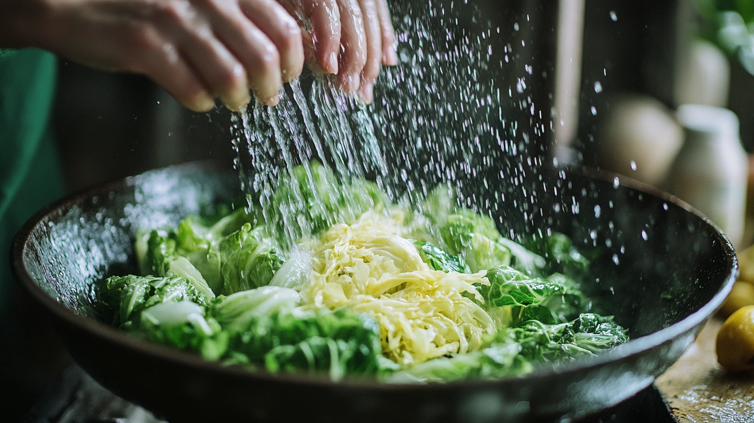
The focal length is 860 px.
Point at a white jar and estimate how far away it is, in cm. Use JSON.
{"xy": [712, 168], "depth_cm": 75.5}
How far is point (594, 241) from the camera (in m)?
0.647
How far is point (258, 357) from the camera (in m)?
0.434
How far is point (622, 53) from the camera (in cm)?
98.7
